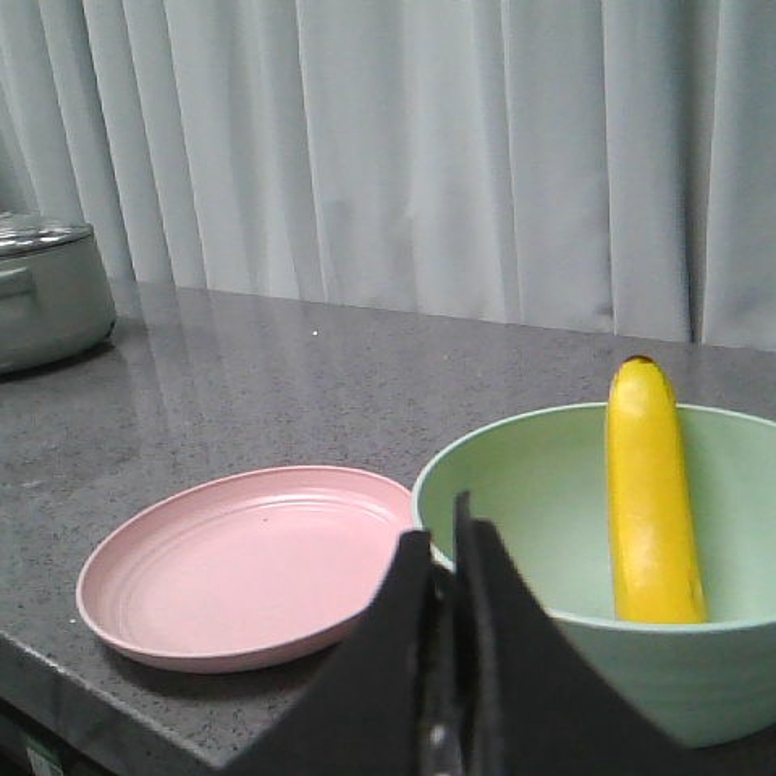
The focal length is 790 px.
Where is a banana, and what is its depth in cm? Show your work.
Pixel: (650, 503)
Edges: (608, 496), (689, 487)
Apparent span = sqrt((689 - 608)^2 + (496 - 487)^2) = 81 px
Actual span: about 3.9 cm
Distance = focal length * actual span / apparent span = 790 * 3.9 / 81 = 38.0 cm
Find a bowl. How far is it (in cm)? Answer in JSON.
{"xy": [763, 649], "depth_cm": 26.9}
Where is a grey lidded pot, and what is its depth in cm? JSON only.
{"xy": [4, 298], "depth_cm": 87.7}
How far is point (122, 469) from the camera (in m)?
0.661
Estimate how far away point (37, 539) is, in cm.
56.0
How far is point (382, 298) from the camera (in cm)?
106.6
